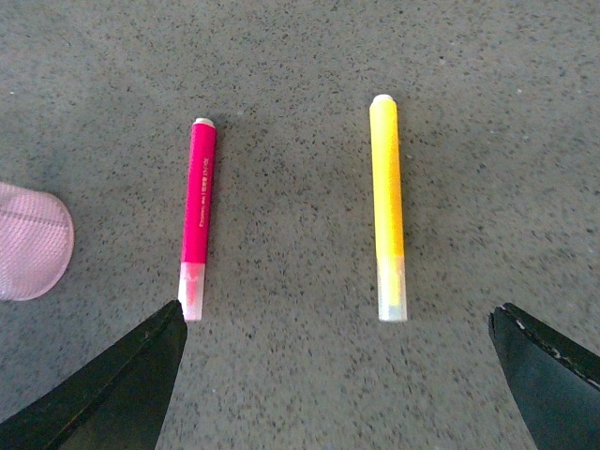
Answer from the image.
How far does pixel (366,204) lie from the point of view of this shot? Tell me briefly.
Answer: Pixel (366,204) is at a depth of 23 centimeters.
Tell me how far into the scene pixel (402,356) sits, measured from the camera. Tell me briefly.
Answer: From the viewpoint of this photo, pixel (402,356) is 21 centimeters away.
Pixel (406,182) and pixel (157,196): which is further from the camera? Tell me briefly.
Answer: From the camera's viewpoint, the farther of pixel (406,182) and pixel (157,196) is pixel (157,196).
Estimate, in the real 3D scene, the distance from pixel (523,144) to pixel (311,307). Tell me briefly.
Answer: Taking depth into account, pixel (523,144) and pixel (311,307) are 15 centimeters apart.
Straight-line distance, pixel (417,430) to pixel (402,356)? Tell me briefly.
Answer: In the real scene, pixel (417,430) and pixel (402,356) are separated by 4 centimeters, point to point.
